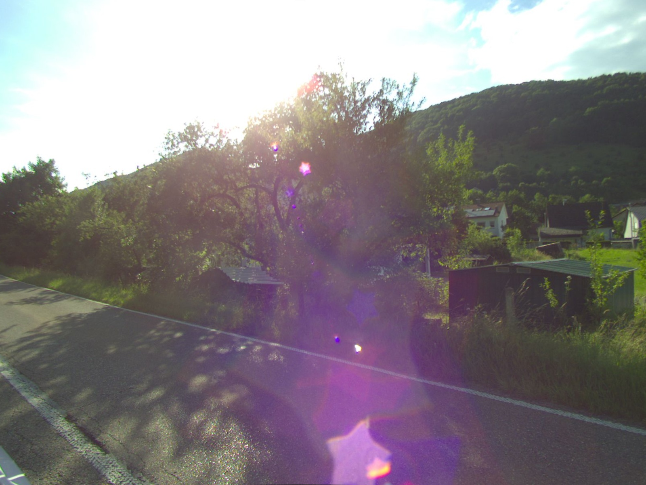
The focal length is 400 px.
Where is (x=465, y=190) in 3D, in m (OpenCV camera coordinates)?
(2.66, -0.94, 7.69)

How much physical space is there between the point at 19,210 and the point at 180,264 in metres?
22.1

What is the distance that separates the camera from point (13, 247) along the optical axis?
26754 millimetres

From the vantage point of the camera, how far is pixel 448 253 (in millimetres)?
7450

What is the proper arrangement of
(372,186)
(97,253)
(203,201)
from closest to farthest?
(372,186), (203,201), (97,253)

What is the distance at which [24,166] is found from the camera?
32.9 metres

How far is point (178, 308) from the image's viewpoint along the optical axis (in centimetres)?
903

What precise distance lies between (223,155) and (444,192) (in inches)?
303

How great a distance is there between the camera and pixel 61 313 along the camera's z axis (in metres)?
8.83

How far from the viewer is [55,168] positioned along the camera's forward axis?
3352 cm

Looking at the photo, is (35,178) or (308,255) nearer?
(308,255)

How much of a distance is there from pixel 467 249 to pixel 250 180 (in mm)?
8163

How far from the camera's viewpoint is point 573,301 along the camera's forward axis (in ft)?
21.7

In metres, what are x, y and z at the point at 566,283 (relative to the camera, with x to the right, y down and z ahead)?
(3.93, 0.64, 6.73)

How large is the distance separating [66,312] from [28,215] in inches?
1114

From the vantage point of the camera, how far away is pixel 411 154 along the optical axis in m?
7.29

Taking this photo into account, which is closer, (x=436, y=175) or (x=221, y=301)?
(x=436, y=175)

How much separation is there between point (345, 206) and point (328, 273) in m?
1.41

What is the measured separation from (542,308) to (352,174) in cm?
395

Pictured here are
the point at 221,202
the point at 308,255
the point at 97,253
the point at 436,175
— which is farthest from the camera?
the point at 97,253

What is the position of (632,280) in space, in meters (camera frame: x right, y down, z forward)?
(4.29, 0.51, 5.82)

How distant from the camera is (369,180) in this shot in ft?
25.0

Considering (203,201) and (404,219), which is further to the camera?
(203,201)
